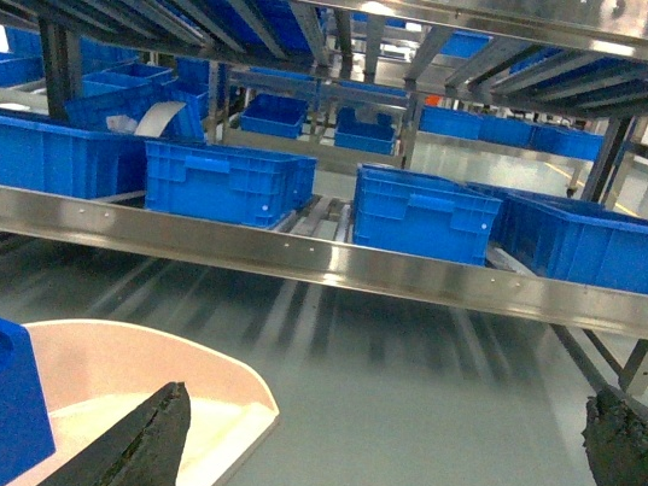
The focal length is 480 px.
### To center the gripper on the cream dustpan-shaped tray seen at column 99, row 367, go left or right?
left

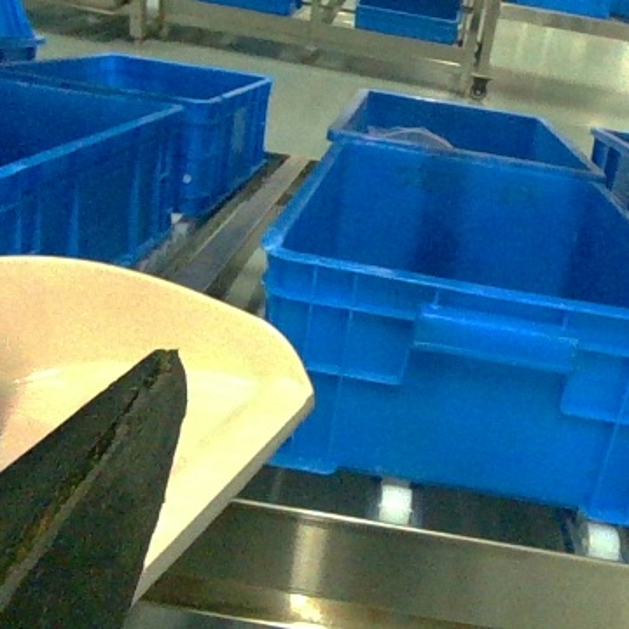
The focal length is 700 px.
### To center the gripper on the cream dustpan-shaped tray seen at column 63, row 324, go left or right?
left

